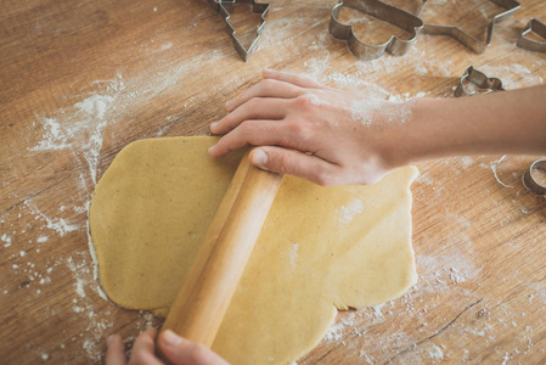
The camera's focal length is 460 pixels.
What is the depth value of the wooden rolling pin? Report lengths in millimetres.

358 mm

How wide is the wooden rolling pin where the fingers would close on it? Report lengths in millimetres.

35 mm

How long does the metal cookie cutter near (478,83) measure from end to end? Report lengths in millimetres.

48 mm

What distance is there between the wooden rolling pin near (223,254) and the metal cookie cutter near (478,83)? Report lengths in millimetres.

362 mm

